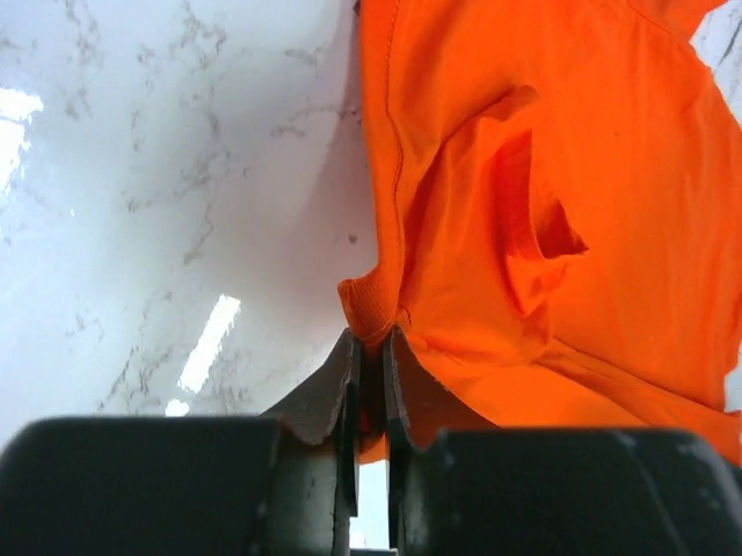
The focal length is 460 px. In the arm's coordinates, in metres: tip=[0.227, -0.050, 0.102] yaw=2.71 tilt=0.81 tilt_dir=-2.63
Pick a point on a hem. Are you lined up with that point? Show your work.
Hem: pixel (373, 304)
Spot straight below the gripper: (275, 276)
Offset right in the picture ≈ -0.008 m, after correcting for the viewing angle (in raw pixels, the point is right of the landing spot)
Offset up in the picture ≈ 0.016 m, after correcting for the viewing angle (in raw pixels, the point is below the landing spot)
Picture right, in the arm's axes = (cos(yaw), sin(yaw)) = (cos(2.71), sin(2.71)) = (-0.908, 0.418)
Picture up, in the arm's axes = (-sin(yaw), cos(yaw)) = (-0.418, -0.908)
Move = offset right × picture right + offset up × picture up = -0.008 × (-0.908, 0.418) + 0.016 × (-0.418, -0.908) = (0.001, -0.018) m
Target = tip + move = (0.227, -0.050) + (0.001, -0.018) = (0.228, -0.068) m
Distance to move = √(0.001² + (-0.018)²) = 0.018 m
Lined up (within 0.02 m)? 0.018 < 0.02, so yes
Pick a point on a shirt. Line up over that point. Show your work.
Shirt: pixel (557, 209)
Spot straight below the gripper: (275, 276)
Offset right in the picture ≈ 0.186 m
Offset up in the picture ≈ 0.025 m
Picture right, in the arm's axes = (cos(yaw), sin(yaw)) = (cos(2.71), sin(2.71)) = (-0.908, 0.418)
Picture up, in the arm's axes = (-sin(yaw), cos(yaw)) = (-0.418, -0.908)
Move = offset right × picture right + offset up × picture up = 0.186 × (-0.908, 0.418) + 0.025 × (-0.418, -0.908) = (-0.179, 0.055) m
Target = tip + move = (0.227, -0.050) + (-0.179, 0.055) = (0.048, 0.005) m
Distance to move = √((-0.179)² + 0.055²) = 0.187 m
Already lined up (within 0.02 m)? 0.187 ≥ 0.02, so no
